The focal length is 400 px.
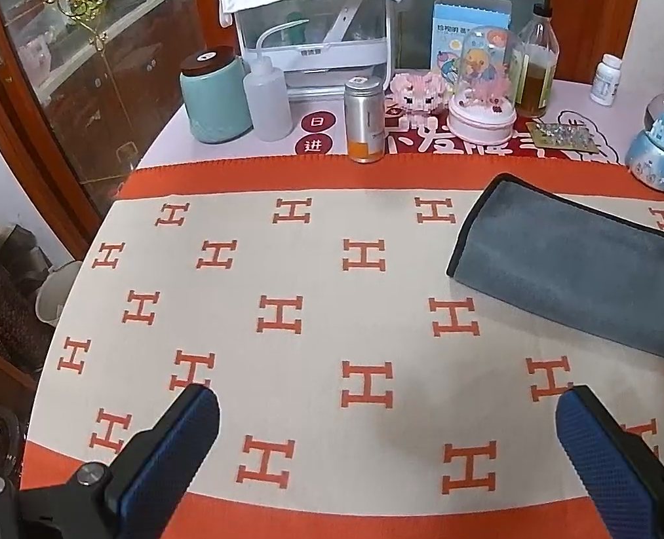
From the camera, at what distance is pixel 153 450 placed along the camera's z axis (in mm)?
81

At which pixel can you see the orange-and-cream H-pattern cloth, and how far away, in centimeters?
(320,329), 39.3 centimeters

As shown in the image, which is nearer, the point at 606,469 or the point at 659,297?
the point at 606,469

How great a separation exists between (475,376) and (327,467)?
0.156 metres

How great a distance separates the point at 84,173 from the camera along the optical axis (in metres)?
1.113

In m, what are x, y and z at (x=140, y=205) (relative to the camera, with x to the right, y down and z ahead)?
(-0.287, -0.094, 0.548)

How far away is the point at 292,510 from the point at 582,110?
0.769 meters

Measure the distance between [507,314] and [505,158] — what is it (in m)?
0.262

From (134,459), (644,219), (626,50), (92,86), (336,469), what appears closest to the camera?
(134,459)

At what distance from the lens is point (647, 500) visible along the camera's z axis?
5.2cm

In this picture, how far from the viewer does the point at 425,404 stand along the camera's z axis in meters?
0.333

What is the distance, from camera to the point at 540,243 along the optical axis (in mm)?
413

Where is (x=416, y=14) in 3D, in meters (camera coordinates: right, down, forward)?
(0.151, -0.505, 0.667)

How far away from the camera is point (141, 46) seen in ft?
2.646

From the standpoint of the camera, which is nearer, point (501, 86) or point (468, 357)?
point (468, 357)

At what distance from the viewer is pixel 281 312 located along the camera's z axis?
40.9 cm

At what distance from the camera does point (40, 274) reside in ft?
4.304

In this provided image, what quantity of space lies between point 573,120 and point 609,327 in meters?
0.434
